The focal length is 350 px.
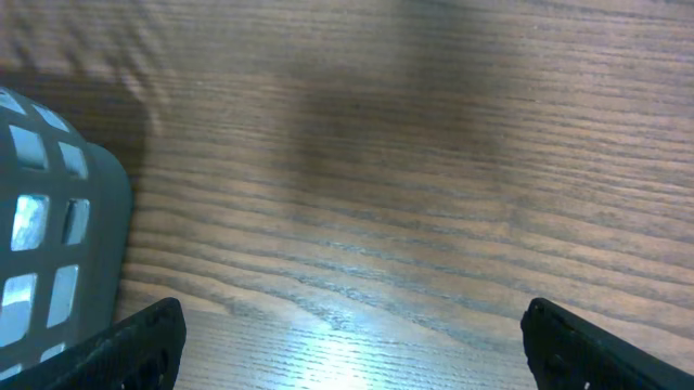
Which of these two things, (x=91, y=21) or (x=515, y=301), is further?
(x=91, y=21)

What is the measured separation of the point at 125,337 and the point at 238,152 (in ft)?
0.483

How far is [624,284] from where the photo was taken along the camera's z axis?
0.184m

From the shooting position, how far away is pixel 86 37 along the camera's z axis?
0.736ft

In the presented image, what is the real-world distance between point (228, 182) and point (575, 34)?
216mm

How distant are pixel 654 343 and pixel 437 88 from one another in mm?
177

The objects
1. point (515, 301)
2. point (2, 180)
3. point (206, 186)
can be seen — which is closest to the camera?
point (2, 180)

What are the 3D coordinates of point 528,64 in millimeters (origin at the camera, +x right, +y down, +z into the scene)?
(101, -74, 197)

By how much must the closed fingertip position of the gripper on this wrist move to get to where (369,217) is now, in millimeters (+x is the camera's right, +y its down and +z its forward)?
(12, -22, 104)

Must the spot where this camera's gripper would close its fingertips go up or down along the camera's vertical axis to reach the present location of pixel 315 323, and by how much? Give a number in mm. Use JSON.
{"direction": "down", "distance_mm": 38}

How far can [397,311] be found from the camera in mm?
194

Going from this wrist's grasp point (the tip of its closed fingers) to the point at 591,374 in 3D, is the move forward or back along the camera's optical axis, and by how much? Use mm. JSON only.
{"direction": "back", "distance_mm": 29}

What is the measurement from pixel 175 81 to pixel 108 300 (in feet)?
0.444

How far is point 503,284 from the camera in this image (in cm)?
19.0

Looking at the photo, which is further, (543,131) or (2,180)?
(543,131)

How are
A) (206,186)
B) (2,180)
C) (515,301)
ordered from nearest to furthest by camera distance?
1. (2,180)
2. (515,301)
3. (206,186)

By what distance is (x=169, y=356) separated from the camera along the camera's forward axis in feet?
0.298

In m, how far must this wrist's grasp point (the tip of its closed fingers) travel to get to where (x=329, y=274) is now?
0.105

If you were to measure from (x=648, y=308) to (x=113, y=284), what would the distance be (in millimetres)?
295

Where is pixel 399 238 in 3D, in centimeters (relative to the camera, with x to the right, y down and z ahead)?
(2.8, 2.4, 19.7)

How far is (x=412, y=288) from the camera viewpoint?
0.194 meters

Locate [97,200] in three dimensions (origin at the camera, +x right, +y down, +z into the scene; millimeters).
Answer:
(-126, 3, 175)

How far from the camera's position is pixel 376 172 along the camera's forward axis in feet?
0.659

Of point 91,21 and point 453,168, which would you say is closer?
point 453,168

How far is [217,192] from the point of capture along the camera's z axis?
0.684ft

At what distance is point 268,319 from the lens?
0.657ft

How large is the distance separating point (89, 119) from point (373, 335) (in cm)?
21.9
